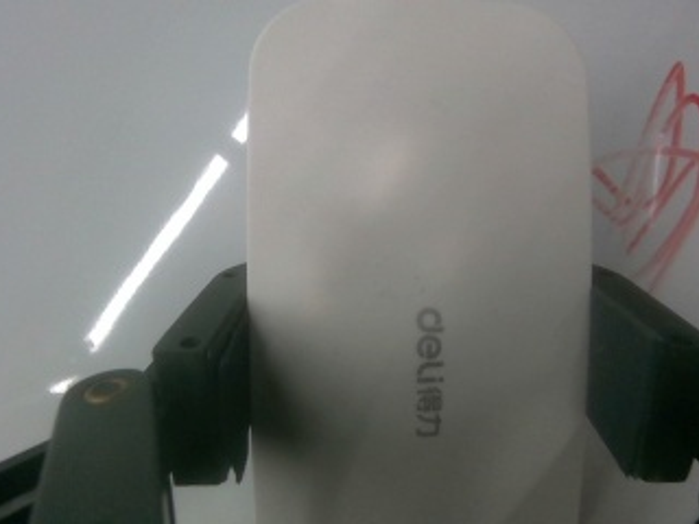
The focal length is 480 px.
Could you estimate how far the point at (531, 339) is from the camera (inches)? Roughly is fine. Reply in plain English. From the viewpoint of this photo, the point at (531, 339) is 3 inches away.
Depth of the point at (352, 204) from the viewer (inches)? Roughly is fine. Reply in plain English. The range from the camera to the point at (352, 204) is 3 inches.
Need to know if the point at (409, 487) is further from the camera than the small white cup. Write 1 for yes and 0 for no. I can't answer that: there isn't a small white cup in the photo.
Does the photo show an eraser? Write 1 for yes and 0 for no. 1
